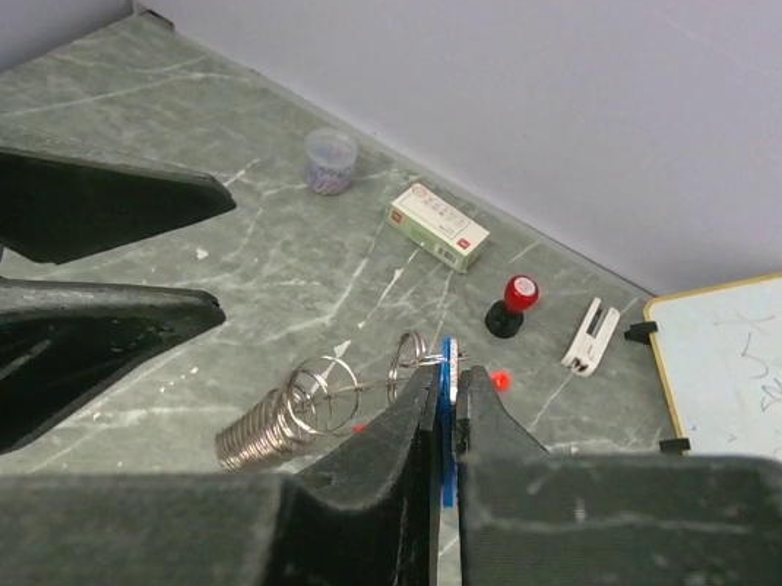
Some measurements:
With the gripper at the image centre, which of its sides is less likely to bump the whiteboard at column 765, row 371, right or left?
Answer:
left
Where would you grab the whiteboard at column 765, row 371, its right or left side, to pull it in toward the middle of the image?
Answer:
left
